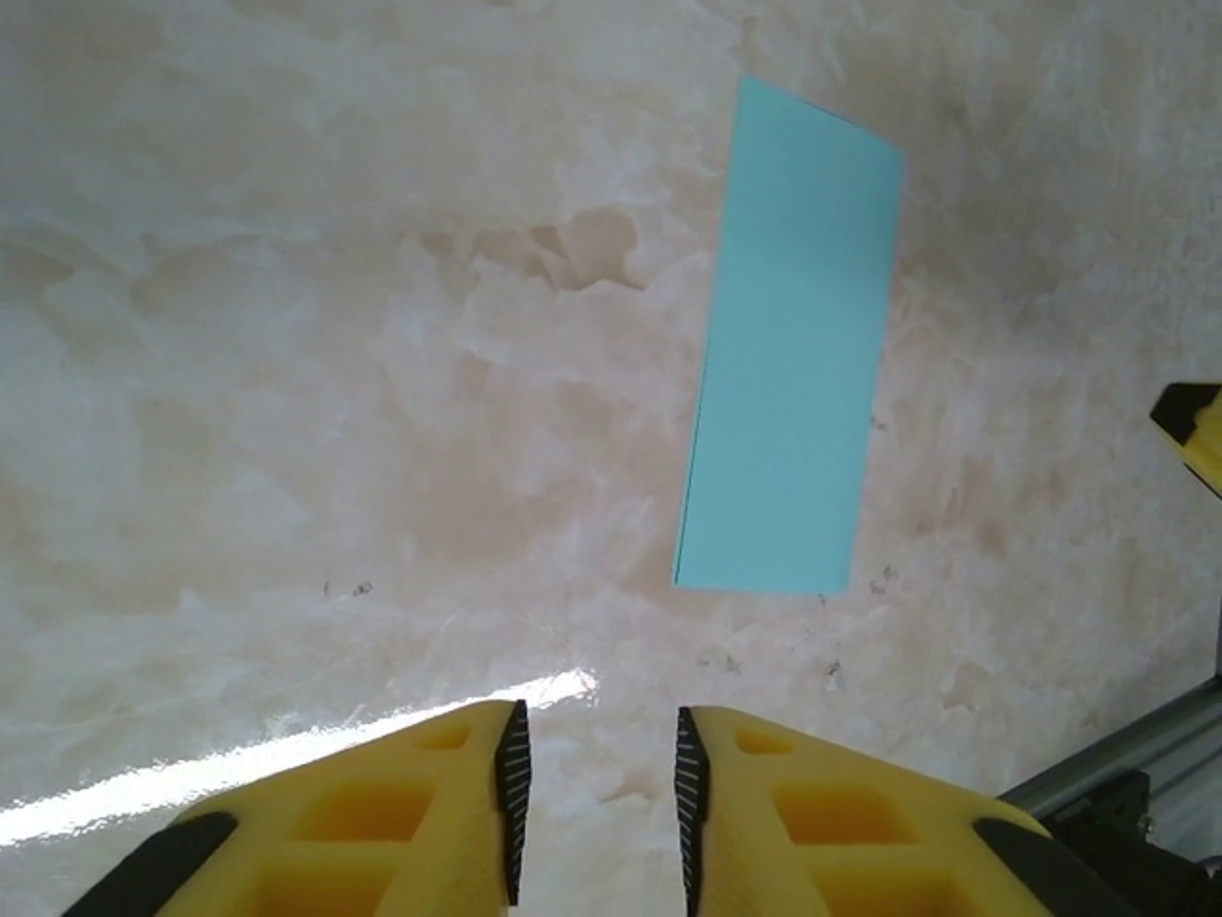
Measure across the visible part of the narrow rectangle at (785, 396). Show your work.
Physical size ~ 19.4 cm
Endpoints: (760, 588), (824, 111)
Size in pixels = sqrt((824 - 760)**2 + (588 - 111)**2) = 481 px
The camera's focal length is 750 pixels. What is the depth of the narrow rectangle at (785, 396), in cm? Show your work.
Depth = focal length * physical size / size in pixels = 750 * 19.4 / 481 = 30.2 cm
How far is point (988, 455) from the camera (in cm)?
38.6
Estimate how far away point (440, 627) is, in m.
0.229
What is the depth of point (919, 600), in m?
0.364
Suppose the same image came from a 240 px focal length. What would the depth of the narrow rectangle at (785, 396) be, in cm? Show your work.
Depth = focal length * physical size / size in pixels = 240 * 19.4 / 481 = 9.7 cm
